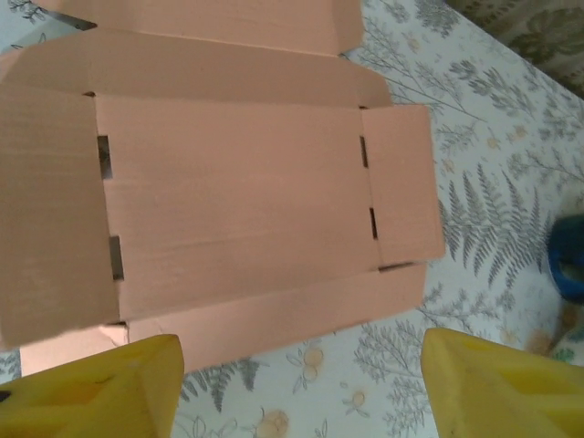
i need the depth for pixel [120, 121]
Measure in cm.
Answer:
16.0 centimeters
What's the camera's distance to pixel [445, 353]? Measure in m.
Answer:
0.079 meters
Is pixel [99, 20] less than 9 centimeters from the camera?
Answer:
No
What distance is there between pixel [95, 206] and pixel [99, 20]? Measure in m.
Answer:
0.094 meters
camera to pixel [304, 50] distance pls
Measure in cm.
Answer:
22.2 centimeters
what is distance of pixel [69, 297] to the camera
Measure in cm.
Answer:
14.1 centimeters
